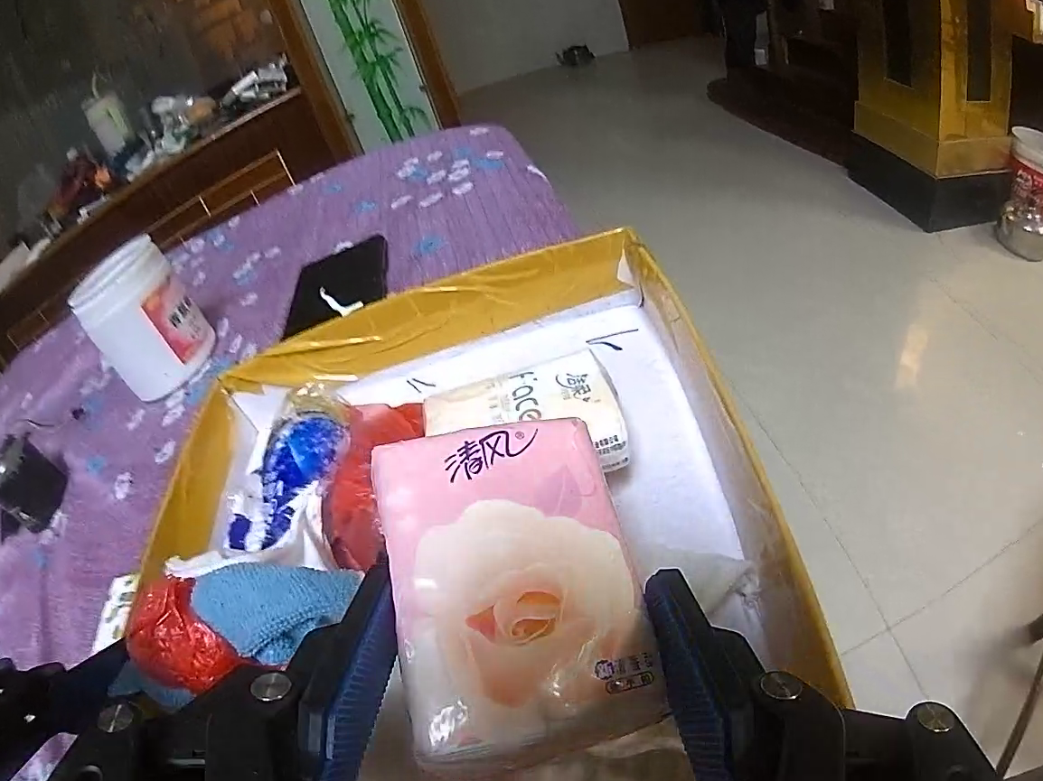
If someone pokes the right side of the black phone from the camera's perspective, does it slide closer or farther with respect to the pink tissue pack?
Answer: Farther
Going from the top of the image toward the bottom, which do you get to later: the pink tissue pack or the black phone?
Answer: The pink tissue pack
Would someone who claims the black phone lies left of the image centre be mistaken?
Answer: No
